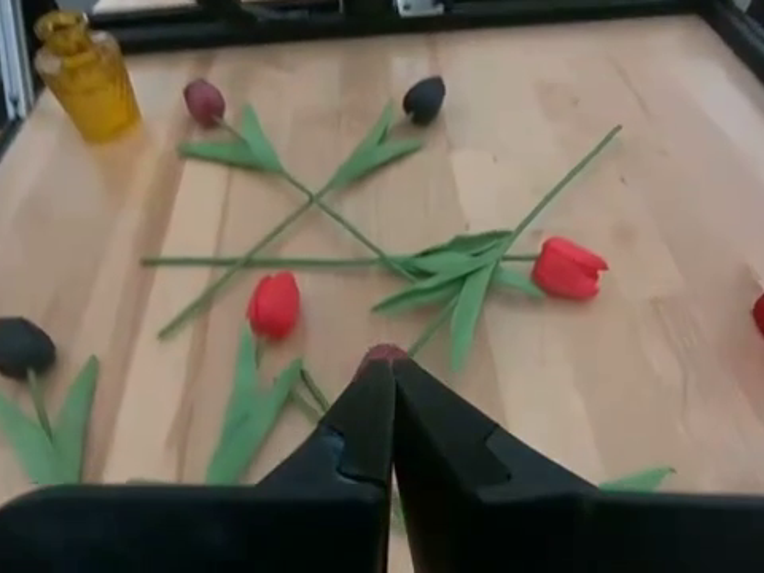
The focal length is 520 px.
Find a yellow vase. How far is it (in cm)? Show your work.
Location: (89, 72)
Endpoints: (55, 95), (118, 49)
Span in pixels = √((118 − 55)² + (95 − 49)²) = 78 px
True span ≈ 6.9 cm
Depth = focal length × true span ÷ span in pixels = 520 × 6.9 ÷ 78 = 46.0 cm
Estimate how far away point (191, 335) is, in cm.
35.1
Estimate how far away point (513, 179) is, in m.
0.423
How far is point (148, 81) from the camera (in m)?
0.555
